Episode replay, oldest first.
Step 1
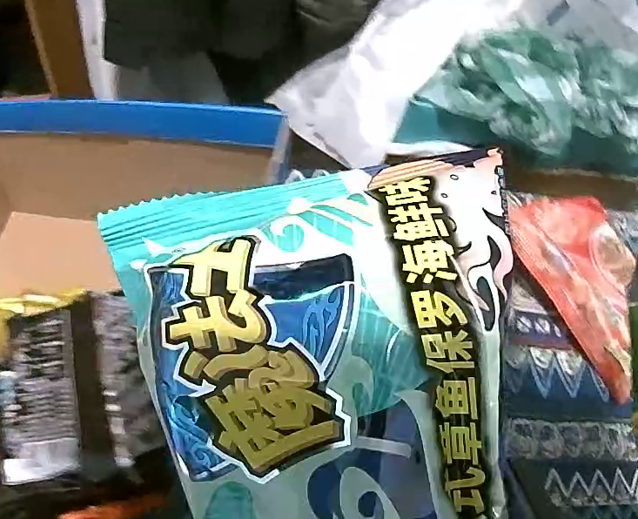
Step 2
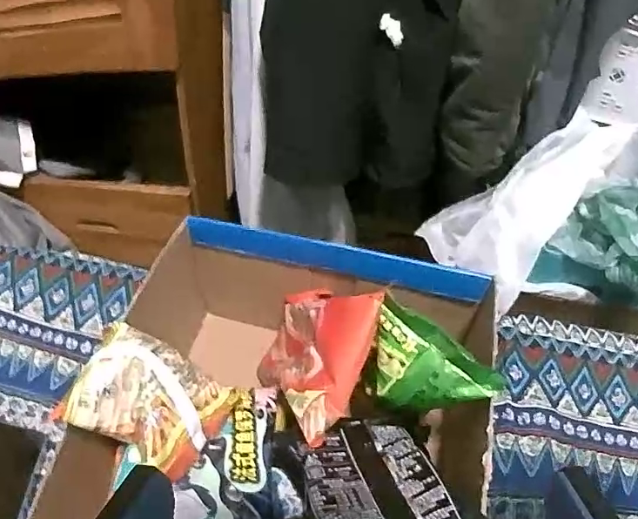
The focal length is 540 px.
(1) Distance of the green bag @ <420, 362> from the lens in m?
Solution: It's roughly 0.285 meters from the lens.
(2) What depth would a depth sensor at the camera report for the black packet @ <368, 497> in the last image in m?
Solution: Estimated at 0.238 meters.
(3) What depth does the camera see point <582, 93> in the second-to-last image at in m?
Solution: Looks like 0.445 meters.
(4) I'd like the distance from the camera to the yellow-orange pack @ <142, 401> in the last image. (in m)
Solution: Approximately 0.254 meters.
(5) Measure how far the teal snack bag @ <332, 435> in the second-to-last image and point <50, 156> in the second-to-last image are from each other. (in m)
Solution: The distance is about 0.299 meters.
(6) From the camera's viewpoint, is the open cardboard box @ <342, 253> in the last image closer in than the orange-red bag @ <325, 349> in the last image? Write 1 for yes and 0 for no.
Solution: 0
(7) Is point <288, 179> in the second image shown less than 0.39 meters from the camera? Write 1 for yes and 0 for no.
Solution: 0
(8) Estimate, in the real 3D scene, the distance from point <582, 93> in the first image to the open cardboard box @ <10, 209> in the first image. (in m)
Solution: About 0.502 meters apart.
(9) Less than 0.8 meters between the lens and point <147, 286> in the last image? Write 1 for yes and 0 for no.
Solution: 1
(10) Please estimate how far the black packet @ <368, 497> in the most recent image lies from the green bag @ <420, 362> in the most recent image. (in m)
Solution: Roughly 0.082 meters in a straight line.
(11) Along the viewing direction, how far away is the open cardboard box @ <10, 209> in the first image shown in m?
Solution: The depth is 0.363 meters.
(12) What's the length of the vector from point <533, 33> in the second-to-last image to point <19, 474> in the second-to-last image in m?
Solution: It comes to 0.519 meters.
